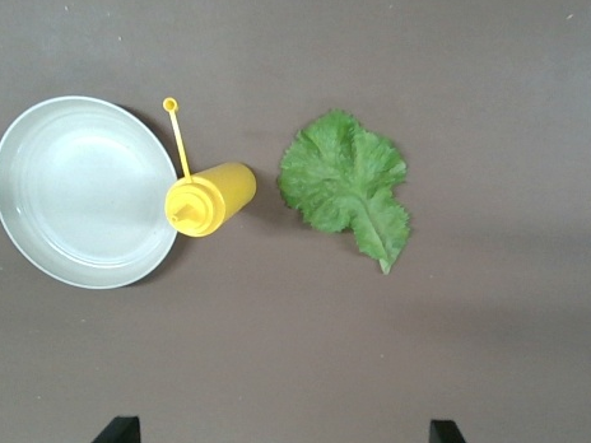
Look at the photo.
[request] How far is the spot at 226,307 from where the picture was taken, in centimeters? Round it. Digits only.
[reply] 55
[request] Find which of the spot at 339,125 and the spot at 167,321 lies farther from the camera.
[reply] spot at 167,321
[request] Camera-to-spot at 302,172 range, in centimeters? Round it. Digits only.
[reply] 50
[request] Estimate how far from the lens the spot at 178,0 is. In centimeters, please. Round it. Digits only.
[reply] 49
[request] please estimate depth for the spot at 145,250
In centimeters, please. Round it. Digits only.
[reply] 53
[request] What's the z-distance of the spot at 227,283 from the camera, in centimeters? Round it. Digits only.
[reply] 55
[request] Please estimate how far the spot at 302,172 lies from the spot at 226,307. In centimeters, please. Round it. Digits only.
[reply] 18
